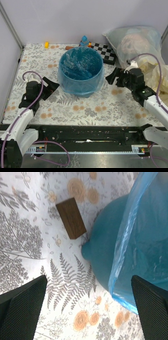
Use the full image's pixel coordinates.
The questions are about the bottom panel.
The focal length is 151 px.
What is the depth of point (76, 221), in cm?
24.0
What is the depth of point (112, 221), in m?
0.230
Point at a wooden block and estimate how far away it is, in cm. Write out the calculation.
Location: (70, 217)
Edge pixels: (64, 200), (79, 236)
Size in pixels = √((79 - 64)² + (236 - 200)²) = 39 px
Real size ≈ 5.9 cm
Depth = focal length × real size / size in pixels = 151 × 5.9 / 39 = 22.8 cm
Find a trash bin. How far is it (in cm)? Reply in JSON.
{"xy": [100, 252], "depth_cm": 24.4}
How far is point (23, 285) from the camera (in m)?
0.113
